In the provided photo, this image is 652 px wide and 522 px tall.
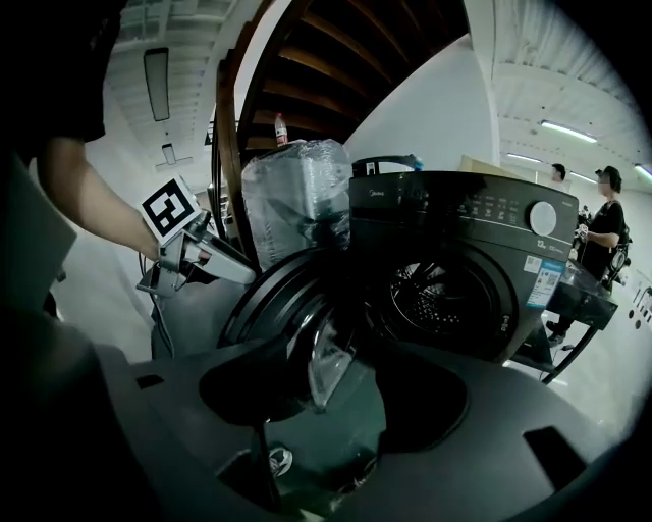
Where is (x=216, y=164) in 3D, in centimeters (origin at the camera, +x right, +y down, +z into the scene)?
(-143.0, -125.0, 151.0)

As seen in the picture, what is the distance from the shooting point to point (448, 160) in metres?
1.080

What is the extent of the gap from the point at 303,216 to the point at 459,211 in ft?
2.130

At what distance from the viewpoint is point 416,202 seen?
321mm

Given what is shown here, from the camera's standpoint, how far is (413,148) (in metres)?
1.228

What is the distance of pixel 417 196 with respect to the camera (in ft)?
1.029

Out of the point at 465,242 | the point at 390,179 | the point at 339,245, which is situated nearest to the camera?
the point at 465,242

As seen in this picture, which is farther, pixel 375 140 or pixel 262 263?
pixel 375 140

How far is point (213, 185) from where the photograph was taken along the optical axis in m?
1.912

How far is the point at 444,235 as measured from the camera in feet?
0.981

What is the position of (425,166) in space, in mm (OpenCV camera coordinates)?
(961, -954, 1238)

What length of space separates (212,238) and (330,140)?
78.9cm

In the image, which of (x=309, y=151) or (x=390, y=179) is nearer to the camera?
(x=390, y=179)

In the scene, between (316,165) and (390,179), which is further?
(316,165)

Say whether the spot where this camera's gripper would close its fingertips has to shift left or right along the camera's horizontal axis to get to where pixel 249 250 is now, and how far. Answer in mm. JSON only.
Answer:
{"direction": "left", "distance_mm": 776}

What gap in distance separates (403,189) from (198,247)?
1.384 feet

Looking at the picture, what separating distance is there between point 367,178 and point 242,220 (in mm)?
1285

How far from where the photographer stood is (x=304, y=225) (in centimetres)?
76.6

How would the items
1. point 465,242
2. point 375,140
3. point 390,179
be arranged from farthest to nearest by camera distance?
point 375,140 → point 390,179 → point 465,242

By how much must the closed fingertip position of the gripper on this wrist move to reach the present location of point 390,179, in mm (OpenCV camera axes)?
(164, -262, 241)

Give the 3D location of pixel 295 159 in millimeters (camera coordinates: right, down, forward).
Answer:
(-151, -477, 627)

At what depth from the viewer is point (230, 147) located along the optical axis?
3.354 feet

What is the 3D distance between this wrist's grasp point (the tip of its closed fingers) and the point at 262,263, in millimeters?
1131

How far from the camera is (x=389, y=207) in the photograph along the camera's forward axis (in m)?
0.376

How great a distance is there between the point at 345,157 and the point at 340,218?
0.378m

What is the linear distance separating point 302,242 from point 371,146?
1.542 metres
